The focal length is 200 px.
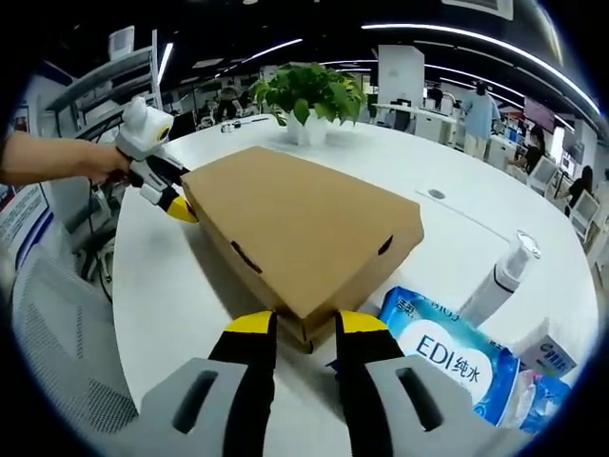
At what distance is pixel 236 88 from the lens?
16.738ft

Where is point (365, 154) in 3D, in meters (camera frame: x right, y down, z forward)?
(0.179, -0.210, 0.553)

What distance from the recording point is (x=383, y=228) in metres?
0.141

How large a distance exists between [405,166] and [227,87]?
6.788 m

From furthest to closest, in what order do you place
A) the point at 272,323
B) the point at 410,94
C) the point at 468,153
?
the point at 410,94 > the point at 468,153 > the point at 272,323

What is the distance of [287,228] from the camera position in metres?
0.151

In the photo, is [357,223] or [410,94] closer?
[357,223]

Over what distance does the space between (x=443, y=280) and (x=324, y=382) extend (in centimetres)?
18.5

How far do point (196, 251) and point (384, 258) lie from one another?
25.6 centimetres

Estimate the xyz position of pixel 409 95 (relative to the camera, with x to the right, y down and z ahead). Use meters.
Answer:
(2.685, -3.345, 3.868)

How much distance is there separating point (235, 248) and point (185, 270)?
0.513 ft

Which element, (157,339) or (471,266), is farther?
(471,266)

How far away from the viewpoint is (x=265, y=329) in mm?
88

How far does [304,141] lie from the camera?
634mm

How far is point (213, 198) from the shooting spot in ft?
0.664

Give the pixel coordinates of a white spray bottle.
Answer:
[502,278]

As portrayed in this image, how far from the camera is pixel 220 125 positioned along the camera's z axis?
4.488 feet

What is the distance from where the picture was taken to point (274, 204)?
0.178 meters
